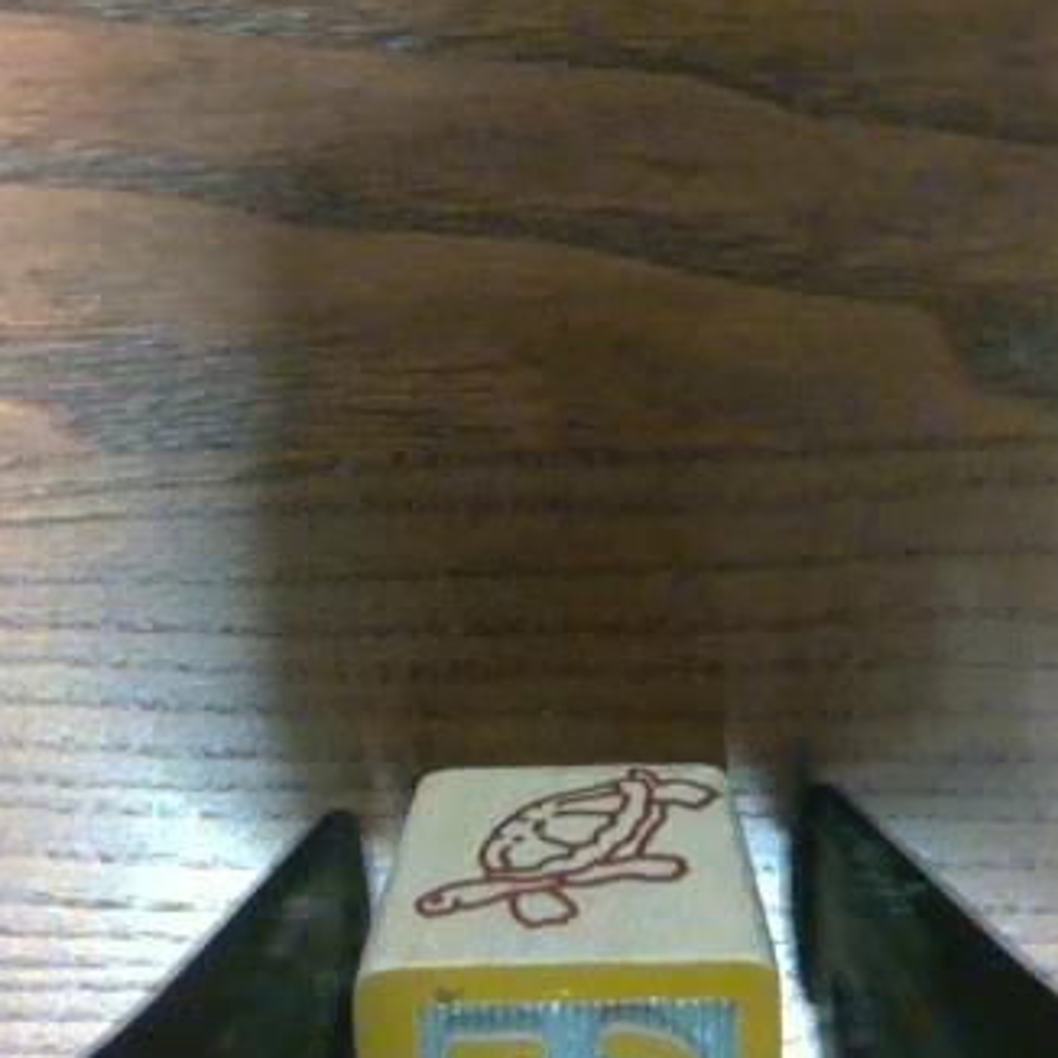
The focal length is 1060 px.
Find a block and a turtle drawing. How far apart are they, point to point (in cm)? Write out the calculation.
Block: pixel (563, 968), depth: about 7.2 cm
Turtle drawing: pixel (563, 845), depth: about 8.6 cm
Difference across the image: about 0.4 cm
Depth difference = 8.6 - 7.2 = 1.4 cm
Straight-line distance = sqrt(difference across the image^2 + depth difference^2) = sqrt(0.4^2 + 1.4^2) = 1.5 cm
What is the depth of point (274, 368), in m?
0.094
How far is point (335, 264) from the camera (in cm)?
9.2
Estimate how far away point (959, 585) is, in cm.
9.6
